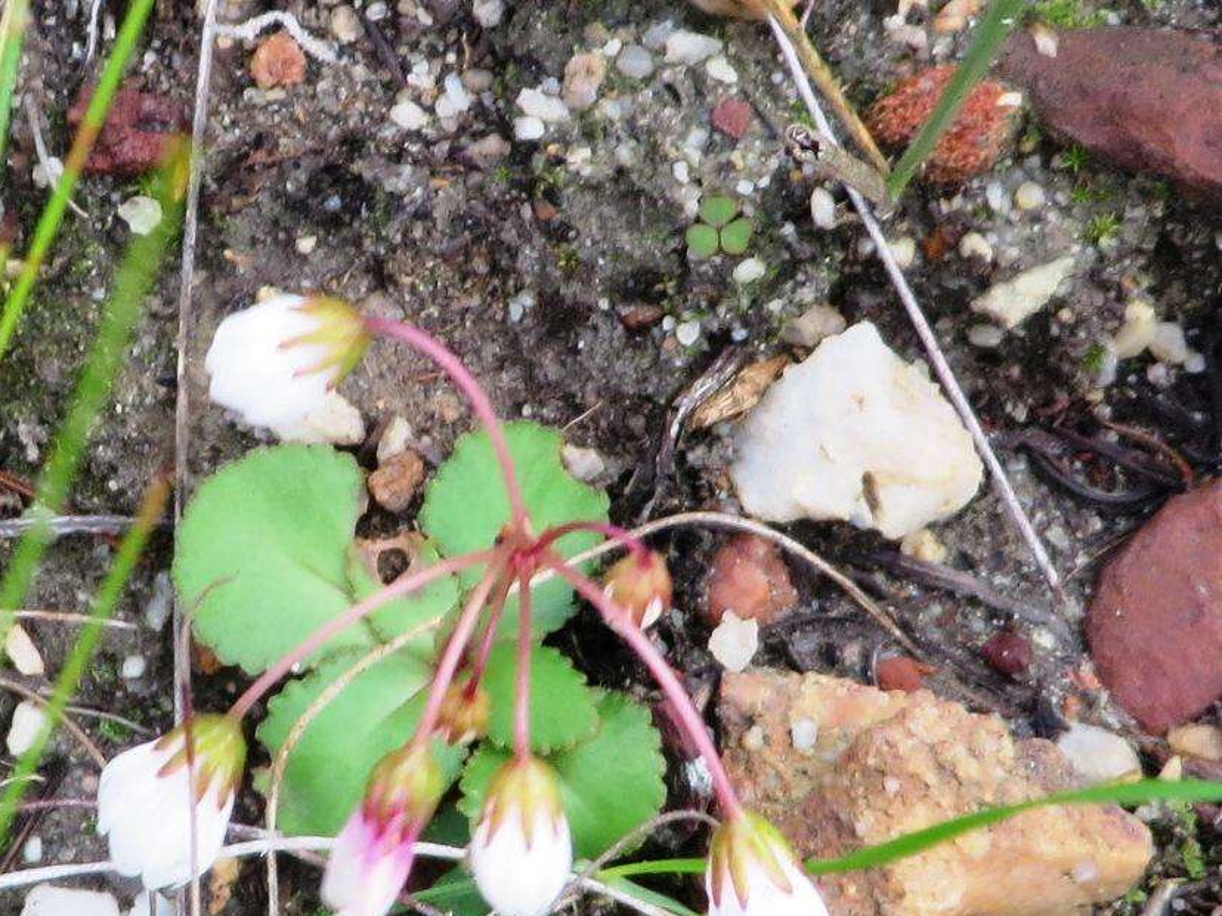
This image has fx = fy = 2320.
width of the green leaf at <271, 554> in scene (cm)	1.4
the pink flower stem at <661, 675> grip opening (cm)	0.1
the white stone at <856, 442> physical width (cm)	1.5
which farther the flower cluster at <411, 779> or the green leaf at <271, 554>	green leaf
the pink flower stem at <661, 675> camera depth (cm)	12.5
